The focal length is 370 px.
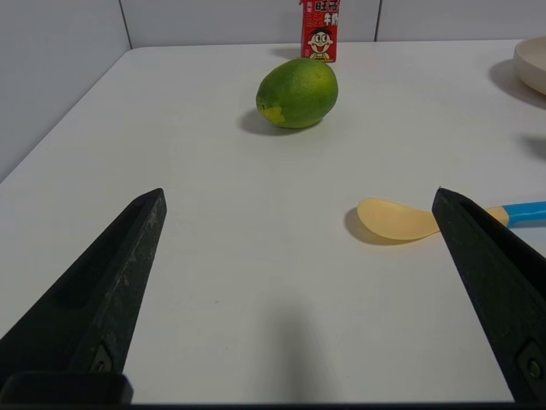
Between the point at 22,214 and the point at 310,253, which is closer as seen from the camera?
the point at 310,253

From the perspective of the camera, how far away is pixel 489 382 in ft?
0.593

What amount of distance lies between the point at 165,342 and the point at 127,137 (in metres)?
0.241

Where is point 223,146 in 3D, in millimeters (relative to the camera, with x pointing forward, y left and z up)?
(353, 48, 57)

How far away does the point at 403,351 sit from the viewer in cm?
19.4

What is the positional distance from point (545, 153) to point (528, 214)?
0.416ft

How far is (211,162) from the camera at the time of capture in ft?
1.087

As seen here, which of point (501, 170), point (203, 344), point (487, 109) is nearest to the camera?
point (203, 344)

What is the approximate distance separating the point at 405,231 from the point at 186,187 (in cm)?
17.4

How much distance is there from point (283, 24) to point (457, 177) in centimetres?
41.6

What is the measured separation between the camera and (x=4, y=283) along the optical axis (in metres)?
0.229

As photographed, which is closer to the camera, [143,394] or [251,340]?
[143,394]

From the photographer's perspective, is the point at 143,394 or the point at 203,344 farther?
the point at 203,344

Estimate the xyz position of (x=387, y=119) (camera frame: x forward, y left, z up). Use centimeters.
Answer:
(38.8, -12.0, 9.0)

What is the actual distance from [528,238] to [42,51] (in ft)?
1.540

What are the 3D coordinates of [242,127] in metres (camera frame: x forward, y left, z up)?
(0.381, 0.032, 0.080)

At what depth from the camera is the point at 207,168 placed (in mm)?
325

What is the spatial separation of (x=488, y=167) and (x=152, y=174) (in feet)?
0.962

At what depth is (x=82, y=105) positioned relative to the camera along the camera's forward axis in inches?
16.81

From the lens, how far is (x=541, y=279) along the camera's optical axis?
0.272ft

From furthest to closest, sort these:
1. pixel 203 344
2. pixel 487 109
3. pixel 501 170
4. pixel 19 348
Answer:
pixel 487 109 > pixel 501 170 > pixel 203 344 > pixel 19 348

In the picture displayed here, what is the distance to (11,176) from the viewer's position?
32.0 centimetres

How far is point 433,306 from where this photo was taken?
0.214 metres
